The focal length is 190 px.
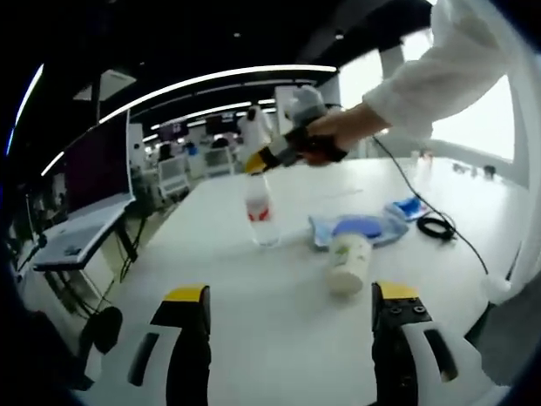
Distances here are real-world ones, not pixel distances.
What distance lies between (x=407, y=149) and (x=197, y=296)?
3202 mm

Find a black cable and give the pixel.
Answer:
[436,225]

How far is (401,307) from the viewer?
2.58 inches

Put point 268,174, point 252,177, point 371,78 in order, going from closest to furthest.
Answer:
point 252,177, point 268,174, point 371,78

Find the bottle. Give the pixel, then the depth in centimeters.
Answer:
[260, 211], 34.4 centimeters

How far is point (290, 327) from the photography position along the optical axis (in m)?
0.204

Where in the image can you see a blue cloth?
[358, 228]

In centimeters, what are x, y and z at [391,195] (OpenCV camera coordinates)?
(42.1, -2.9, 54.9)

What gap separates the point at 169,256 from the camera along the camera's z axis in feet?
1.293

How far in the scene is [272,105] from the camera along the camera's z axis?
5.185m

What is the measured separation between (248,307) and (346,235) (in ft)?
0.617

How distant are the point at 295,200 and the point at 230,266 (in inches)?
13.57

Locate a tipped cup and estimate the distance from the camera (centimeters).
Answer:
(348, 265), 22.4 centimeters

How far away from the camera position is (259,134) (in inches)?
105.69

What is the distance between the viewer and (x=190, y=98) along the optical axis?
4596 millimetres

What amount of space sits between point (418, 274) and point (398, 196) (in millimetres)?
390

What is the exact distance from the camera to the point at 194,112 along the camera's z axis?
4.806 metres

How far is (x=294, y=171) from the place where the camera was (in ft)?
3.422

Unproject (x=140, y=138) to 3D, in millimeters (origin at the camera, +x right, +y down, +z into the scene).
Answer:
(-4000, -1951, 4387)

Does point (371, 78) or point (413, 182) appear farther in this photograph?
point (371, 78)

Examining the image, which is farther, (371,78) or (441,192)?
(371,78)

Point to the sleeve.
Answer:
[441,71]
